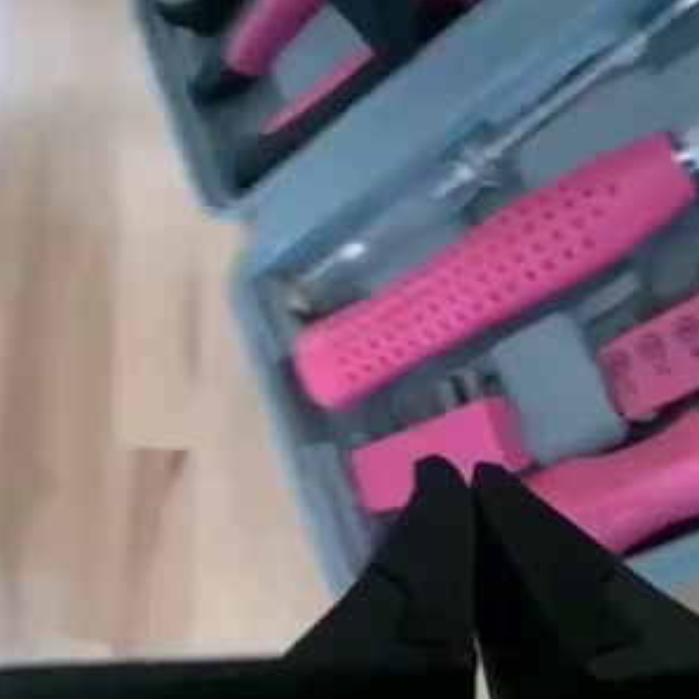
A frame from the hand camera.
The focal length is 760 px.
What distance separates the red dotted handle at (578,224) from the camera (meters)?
Around 0.169 meters
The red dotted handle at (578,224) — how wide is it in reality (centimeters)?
Around 2.3 centimeters
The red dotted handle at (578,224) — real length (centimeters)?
Around 11.0 centimeters
